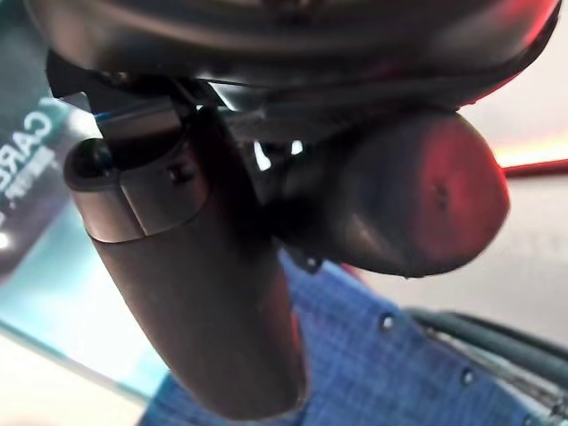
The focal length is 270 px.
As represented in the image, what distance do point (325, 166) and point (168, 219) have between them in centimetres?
3.6

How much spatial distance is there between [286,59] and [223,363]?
0.075 m

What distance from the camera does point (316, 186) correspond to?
0.064m

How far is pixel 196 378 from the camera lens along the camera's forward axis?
0.247 feet

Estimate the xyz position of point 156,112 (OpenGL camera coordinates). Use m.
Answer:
(-0.024, 0.019, -0.052)

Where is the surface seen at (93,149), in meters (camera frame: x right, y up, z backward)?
(-0.041, 0.014, -0.058)

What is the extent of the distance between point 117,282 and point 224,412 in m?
0.053

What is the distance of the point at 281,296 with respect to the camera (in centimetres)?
7.9

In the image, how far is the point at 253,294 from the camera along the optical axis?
0.226ft

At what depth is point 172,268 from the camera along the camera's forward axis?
0.200 feet

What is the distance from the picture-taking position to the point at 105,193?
5.2 centimetres

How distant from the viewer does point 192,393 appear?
79 millimetres

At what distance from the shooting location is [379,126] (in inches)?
2.16

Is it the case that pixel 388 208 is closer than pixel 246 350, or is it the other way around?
pixel 388 208

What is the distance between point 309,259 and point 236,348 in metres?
0.033

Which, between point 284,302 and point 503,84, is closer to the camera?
point 503,84

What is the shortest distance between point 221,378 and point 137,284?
3.7 centimetres

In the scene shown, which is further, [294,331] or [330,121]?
[294,331]

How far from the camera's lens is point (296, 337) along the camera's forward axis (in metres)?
0.088

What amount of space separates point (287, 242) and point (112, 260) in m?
0.044

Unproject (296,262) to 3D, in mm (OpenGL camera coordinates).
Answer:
(4, -17, -89)
